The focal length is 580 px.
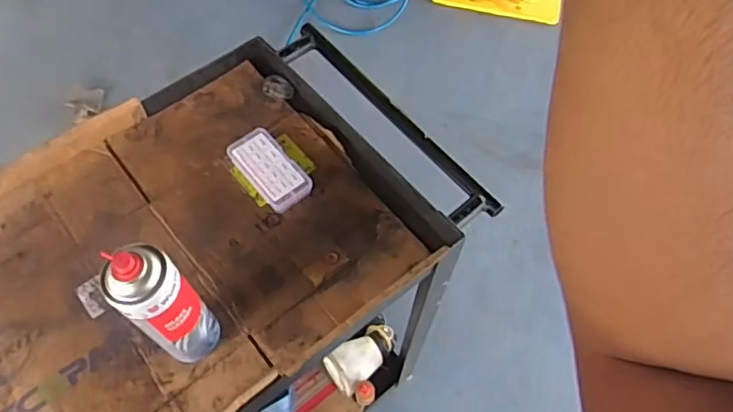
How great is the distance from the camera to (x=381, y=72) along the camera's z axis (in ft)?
5.920

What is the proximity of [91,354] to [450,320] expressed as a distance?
0.934 m

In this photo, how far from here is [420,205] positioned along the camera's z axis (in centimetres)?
78.1

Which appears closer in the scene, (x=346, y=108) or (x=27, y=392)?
(x=27, y=392)

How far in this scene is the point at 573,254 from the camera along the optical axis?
213mm

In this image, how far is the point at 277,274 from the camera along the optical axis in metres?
0.746

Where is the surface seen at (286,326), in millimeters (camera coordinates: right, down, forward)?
(-99, 149, 716)

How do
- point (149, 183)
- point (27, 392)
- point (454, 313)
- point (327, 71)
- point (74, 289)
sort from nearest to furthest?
point (27, 392)
point (74, 289)
point (149, 183)
point (327, 71)
point (454, 313)

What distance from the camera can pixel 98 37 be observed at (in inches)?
81.93

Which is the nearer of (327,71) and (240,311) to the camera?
(240,311)

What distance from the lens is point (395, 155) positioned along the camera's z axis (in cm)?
83.5

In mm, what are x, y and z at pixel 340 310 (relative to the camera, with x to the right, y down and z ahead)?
(-32, 131, 726)

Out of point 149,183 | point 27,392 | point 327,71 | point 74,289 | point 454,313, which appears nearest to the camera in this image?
point 27,392

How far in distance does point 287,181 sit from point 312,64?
0.762 ft

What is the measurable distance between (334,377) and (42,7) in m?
1.761

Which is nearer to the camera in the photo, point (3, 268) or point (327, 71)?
point (3, 268)

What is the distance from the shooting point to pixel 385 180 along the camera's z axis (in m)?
0.817

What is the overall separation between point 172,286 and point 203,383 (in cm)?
18.6

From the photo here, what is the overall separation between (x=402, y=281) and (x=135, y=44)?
171.2cm

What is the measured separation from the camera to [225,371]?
27.00 inches

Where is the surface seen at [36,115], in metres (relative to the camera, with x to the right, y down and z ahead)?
(-1.199, -0.328, 2.097)

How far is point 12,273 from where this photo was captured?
2.420 feet

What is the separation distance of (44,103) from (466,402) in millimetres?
1802
